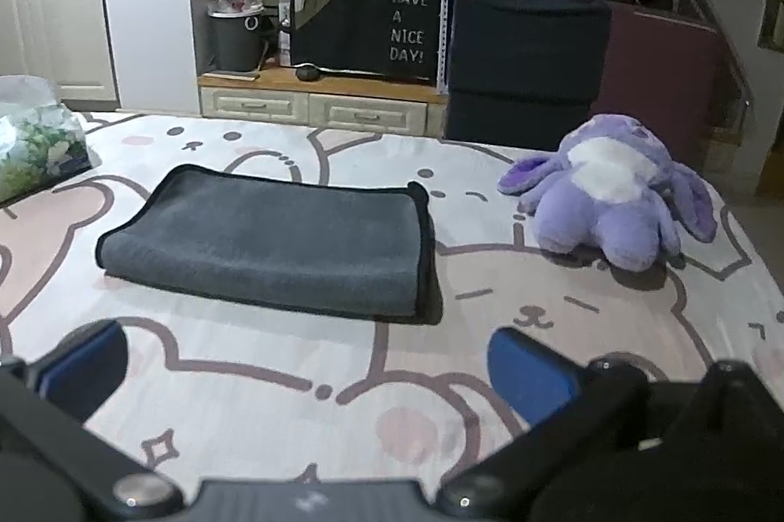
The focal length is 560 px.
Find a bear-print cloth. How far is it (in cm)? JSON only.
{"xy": [228, 390], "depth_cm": 39.7}
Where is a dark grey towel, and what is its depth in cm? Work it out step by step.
Location: (211, 234)
Endpoints: (118, 228), (431, 253)
Size in pixels = √((431 − 118)² + (253 − 228)²) = 314 px
Real size ≈ 30.6 cm
Depth = focal length × real size ÷ size in pixels = 560 × 30.6 ÷ 314 = 54.6 cm
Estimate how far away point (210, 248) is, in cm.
51.9
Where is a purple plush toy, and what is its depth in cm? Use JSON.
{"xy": [608, 187], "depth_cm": 50.1}
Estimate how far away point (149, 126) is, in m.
0.786
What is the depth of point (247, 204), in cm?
59.2
